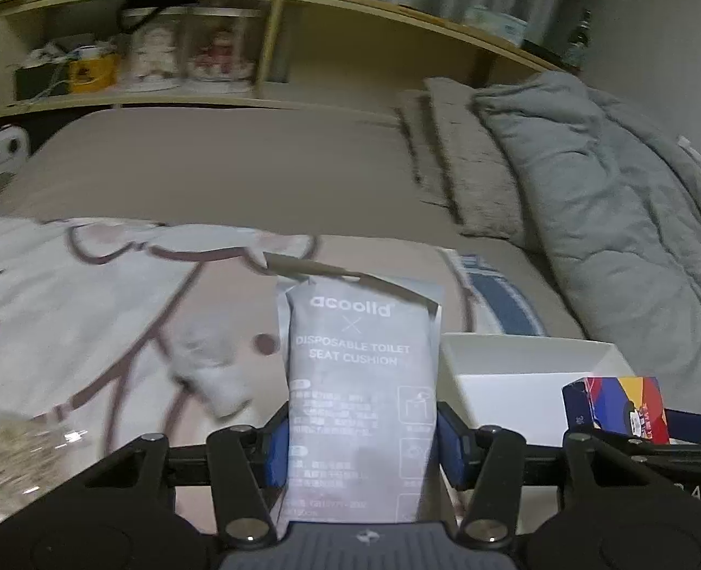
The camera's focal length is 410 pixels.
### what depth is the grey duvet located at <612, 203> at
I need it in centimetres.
54.4 cm

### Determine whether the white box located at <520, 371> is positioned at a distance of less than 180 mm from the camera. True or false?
false

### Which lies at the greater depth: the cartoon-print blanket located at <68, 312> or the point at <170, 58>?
the point at <170, 58>

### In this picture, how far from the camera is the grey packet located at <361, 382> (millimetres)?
133 mm

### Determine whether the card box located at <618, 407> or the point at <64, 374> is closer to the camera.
the card box located at <618, 407>

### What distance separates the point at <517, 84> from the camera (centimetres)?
62.0 cm

